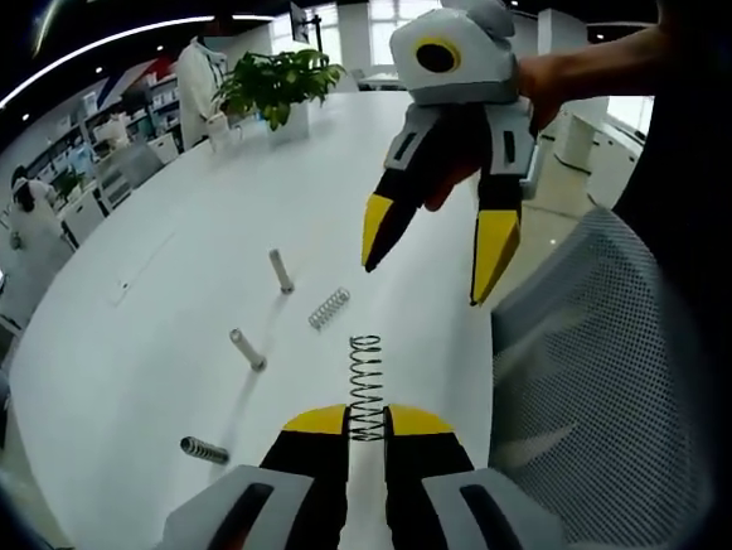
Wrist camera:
Prompt: How far off is pixel (344, 300) from whoever took this picture? Round it.
Response: The estimated depth of pixel (344, 300) from the camera is 29 centimetres.

Prompt: Taking pixel (451, 276) as the closer one, how much farther is pixel (306, 158)? Round it.
Response: The offset in depth of pixel (306, 158) relative to pixel (451, 276) is 31 centimetres.

Prompt: Along the viewing direction, how far away is pixel (591, 379)? Round it.
Response: Looking through the camera, pixel (591, 379) is about 15 centimetres away.

Prompt: Distance between pixel (306, 158) and pixel (451, 276) please
Round it.
Response: Straight-line distance, pixel (306, 158) to pixel (451, 276): 50 centimetres.

Prompt: how much further is pixel (331, 121) than pixel (203, 367) from the cam
Round it.
Response: Pixel (331, 121) is more remote from the camera than pixel (203, 367) by 66 centimetres.

Prompt: Range to pixel (384, 270)? Round it.
Response: Pixel (384, 270) is at a depth of 33 centimetres.

